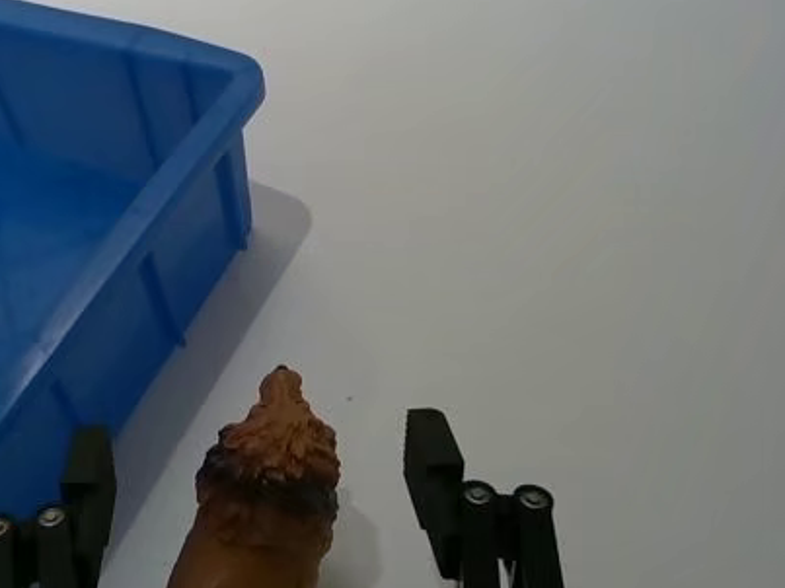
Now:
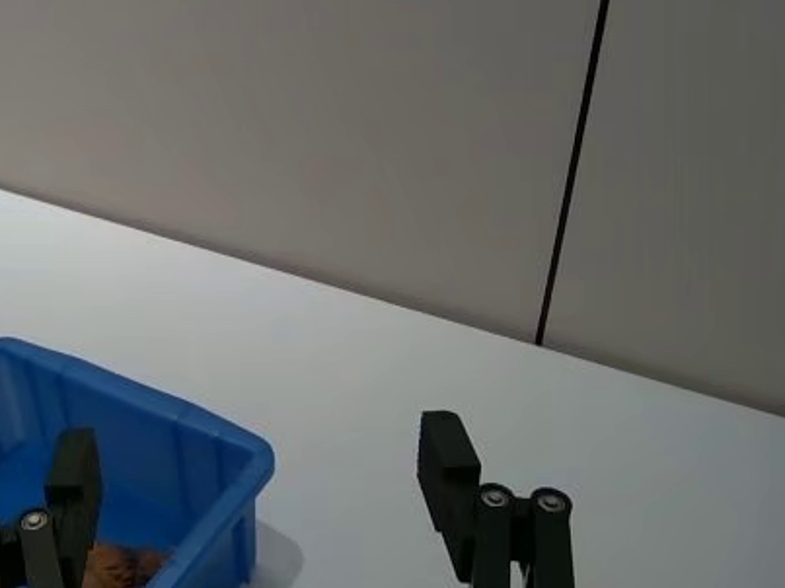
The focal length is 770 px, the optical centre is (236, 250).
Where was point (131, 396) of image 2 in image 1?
[63, 27]
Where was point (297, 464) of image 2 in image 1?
[293, 115]
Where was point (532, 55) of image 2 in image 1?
out of view
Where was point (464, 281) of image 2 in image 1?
out of view
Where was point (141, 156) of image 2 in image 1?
out of view
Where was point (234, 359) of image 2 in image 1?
[205, 8]
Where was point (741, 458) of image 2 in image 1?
out of view
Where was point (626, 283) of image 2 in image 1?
out of view
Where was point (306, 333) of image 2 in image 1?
out of view
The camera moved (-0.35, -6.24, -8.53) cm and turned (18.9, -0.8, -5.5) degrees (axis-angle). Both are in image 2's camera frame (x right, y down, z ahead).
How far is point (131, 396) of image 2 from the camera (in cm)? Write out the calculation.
Match in image 1: (63, 27)
Lens distortion: small
With the camera's turn undone = (63, 27) rotated by (-18.9, 0.8, 5.5) degrees = (90, 273)
Parallax in y = 273 − 396 = -123 px
Pixels from centre = 273 − 250 = 23 px
Depth = (focal length × move down − pixels from centre × move ahead) ÷ parallax = (770 × (-6.24) − 23 × (-8.53)) ÷ (-123) = (-4804.8 − (-196.19)) ÷ (-123) = -4608.61 ÷ (-123) = 37.5 cm
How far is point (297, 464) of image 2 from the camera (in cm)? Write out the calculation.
Match in image 1: (293, 115)
Lens distortion: small
With the camera's turn undone = (293, 115) rotated by (-18.9, 0.8, 5.5) degrees = (304, 378)
Parallax in y = 378 − 464 = -86 px
Pixels from centre = 378 − 250 = 128 px
Depth = (focal length × move down − pixels from centre × move ahead) ÷ parallax = (770 × (-6.24) − 128 × (-8.53)) ÷ (-86) = (-4804.8 − (-1091.84)) ÷ (-86) = -3712.96 ÷ (-86) = 43.2 cm
